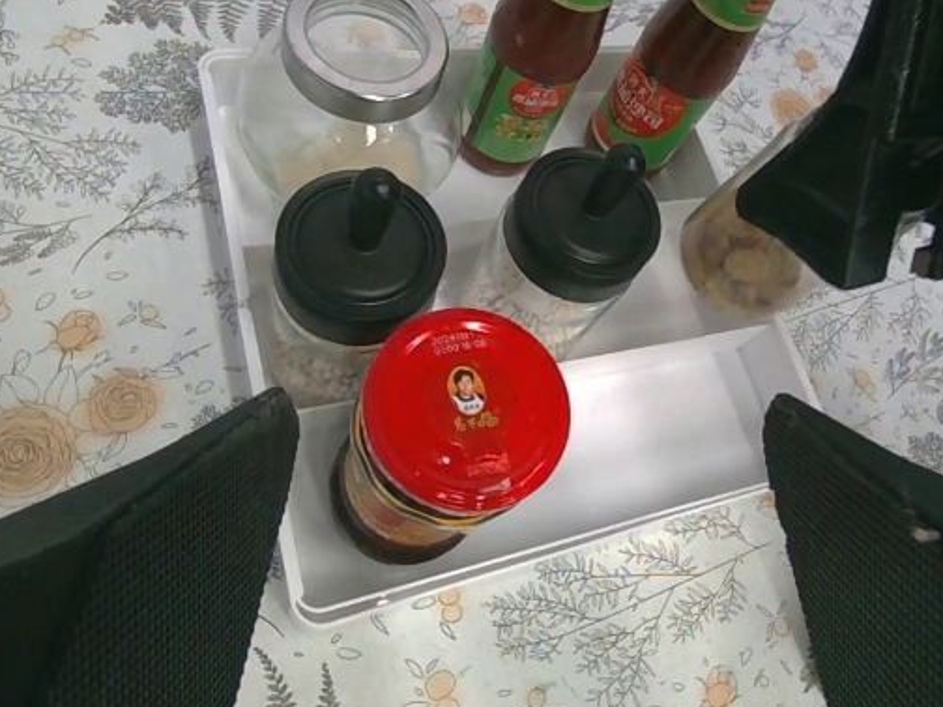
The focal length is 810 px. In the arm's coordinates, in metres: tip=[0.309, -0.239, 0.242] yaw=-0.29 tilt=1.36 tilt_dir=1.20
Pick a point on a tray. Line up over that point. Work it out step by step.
Tray: pixel (659, 461)
Spot straight below the gripper: (365, 582)
Error right in the image ≈ 0.141 m
Error up in the image ≈ 0.065 m
Image right, in the arm's axes = (cos(yaw), sin(yaw)) = (cos(-0.29), sin(-0.29)) = (0.958, -0.286)
Image up, in the arm's axes = (-sin(yaw), cos(yaw)) = (0.286, 0.958)
Move = error right × image right + error up × image up = 0.141 × (0.958, -0.286) + 0.065 × (0.286, 0.958) = (0.154, 0.022) m
New position = tip + move = (0.309, -0.239) + (0.154, 0.022) = (0.463, -0.217) m
Length of the move = √(0.154² + 0.022²) = 0.156 m
Already lined up (within 0.02 m)? 0.156 ≥ 0.02, so no
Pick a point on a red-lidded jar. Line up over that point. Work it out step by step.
Red-lidded jar: pixel (455, 446)
Spot straight below the gripper: (365, 582)
Error right in the image ≈ 0.006 m
Error up in the image ≈ 0.021 m
Image right, in the arm's axes = (cos(yaw), sin(yaw)) = (cos(-0.29), sin(-0.29)) = (0.958, -0.286)
Image up, in the arm's axes = (-sin(yaw), cos(yaw)) = (0.286, 0.958)
Move = error right × image right + error up × image up = 0.006 × (0.958, -0.286) + 0.021 × (0.286, 0.958) = (0.012, 0.018) m
New position = tip + move = (0.309, -0.239) + (0.012, 0.018) = (0.321, -0.221) m
Length of the move = √(0.012² + 0.018²) = 0.022 m
Already lined up (within 0.02 m)? 0.022 ≥ 0.02, so no
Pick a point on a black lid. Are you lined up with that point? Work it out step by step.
Black lid: pixel (362, 240)
Spot straight below the gripper: (365, 582)
Error right in the image ≈ -0.026 m
Error up in the image ≈ 0.094 m
Image right, in the arm's axes = (cos(yaw), sin(yaw)) = (cos(-0.29), sin(-0.29)) = (0.958, -0.286)
Image up, in the arm's axes = (-sin(yaw), cos(yaw)) = (0.286, 0.958)
Move = error right × image right + error up × image up = -0.026 × (0.958, -0.286) + 0.094 × (0.286, 0.958) = (0.002, 0.097) m
New position = tip + move = (0.309, -0.239) + (0.002, 0.097) = (0.311, -0.142) m
Length of the move = √(0.002² + 0.097²) = 0.097 m
Lined up (within 0.02 m)? 0.097 ≥ 0.02, so no
